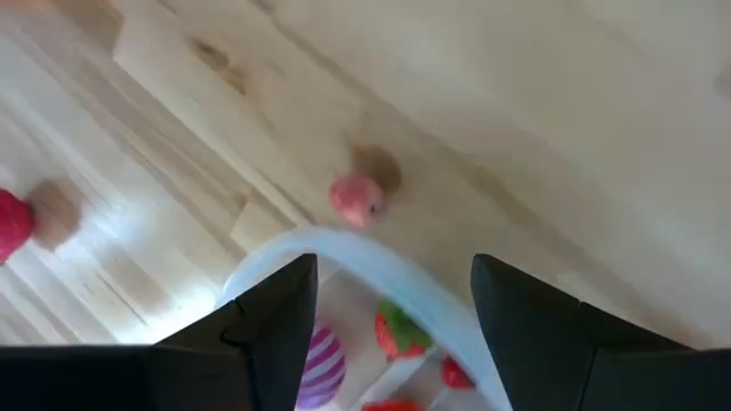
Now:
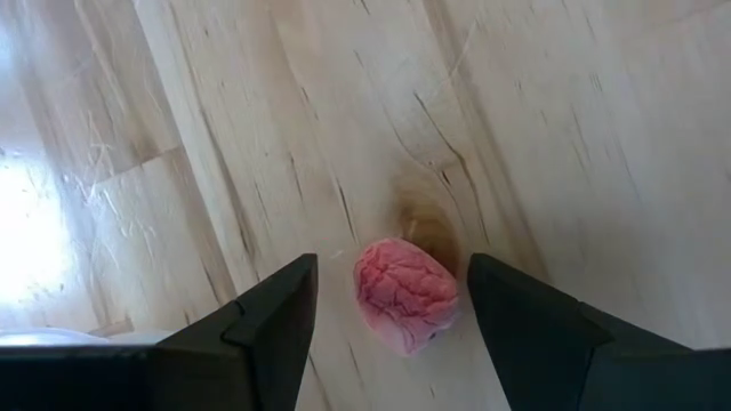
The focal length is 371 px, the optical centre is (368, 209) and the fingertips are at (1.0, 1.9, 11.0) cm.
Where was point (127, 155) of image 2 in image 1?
[235, 206]
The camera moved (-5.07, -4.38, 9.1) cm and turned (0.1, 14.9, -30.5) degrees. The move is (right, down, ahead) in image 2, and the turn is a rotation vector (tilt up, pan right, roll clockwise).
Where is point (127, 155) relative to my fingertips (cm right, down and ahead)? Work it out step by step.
Match in image 1: (235, 206)
Lens distortion: small
Corrected for the turn = (235, 206) rotated by (-0.1, -14.9, 30.5) degrees = (141, 103)
Shift in y = 103 − 155 = -52 px
Pixels from centre = 103 − 209 = -106 px
Depth = (focal length × move down − pixels from centre × move ahead) ÷ shift = (371 × (-4.38) − (-106) × 9.1) ÷ (-52) = (-1624.98 − (-964.6)) ÷ (-52) = -660.38 ÷ (-52) = 12.7 cm
Right of the camera = (x − centre x) × depth ÷ focal length = (127 − 368) × 12.7 ÷ 371 = -8.2 cm
Down from the camera = (y − centre y) × depth ÷ focal length = (155 − 209) × 12.7 ÷ 371 = -1.8 cm
From the fingertips = (right, down, depth) − fingertips = (-8.2, -1.8, 12.7) − (1.0, 1.9, 11.0) = (-9.2, -3.7, 1.7) cm
Between the fingers? no
